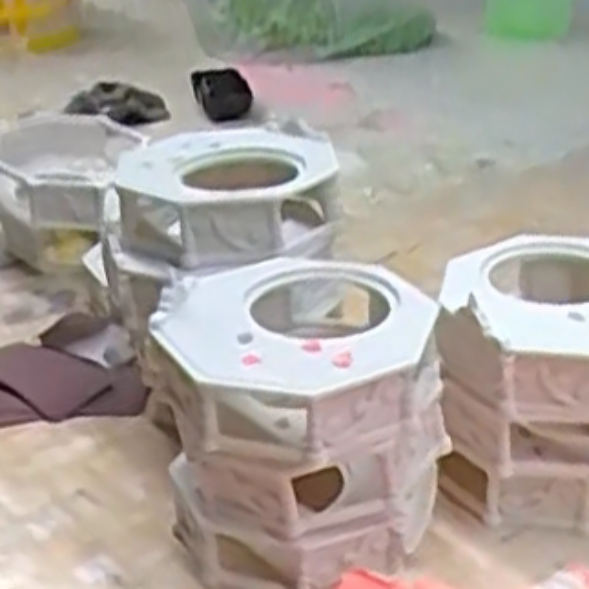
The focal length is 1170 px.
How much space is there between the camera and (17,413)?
66.2 centimetres

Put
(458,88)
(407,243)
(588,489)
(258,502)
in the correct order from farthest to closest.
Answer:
1. (458,88)
2. (407,243)
3. (588,489)
4. (258,502)

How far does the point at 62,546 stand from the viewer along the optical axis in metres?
0.567

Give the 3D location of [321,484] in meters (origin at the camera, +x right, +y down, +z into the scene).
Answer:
(0.013, 0.087, 0.536)

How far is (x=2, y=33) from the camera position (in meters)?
1.385

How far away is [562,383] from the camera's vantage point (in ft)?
1.684

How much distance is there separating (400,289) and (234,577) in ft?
0.496

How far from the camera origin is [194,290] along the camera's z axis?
533 millimetres

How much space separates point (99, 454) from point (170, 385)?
133 mm

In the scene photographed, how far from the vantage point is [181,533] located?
0.557 metres

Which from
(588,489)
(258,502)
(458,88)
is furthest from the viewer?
(458,88)

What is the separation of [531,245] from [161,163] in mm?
204

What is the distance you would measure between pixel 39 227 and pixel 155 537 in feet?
1.062

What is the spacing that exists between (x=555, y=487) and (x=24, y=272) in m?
0.436

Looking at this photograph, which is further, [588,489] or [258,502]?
[588,489]

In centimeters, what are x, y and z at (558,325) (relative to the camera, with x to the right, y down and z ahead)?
(11.9, 1.4, 52.0)

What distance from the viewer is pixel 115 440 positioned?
2.113 feet

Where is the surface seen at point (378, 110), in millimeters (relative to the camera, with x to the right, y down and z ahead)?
(85, -185, 1184)

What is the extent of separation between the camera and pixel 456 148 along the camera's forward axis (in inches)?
38.28

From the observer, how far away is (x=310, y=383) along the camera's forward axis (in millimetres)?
469

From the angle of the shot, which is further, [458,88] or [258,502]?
[458,88]

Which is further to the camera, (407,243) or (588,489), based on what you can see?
(407,243)

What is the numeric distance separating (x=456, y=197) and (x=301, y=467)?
486mm
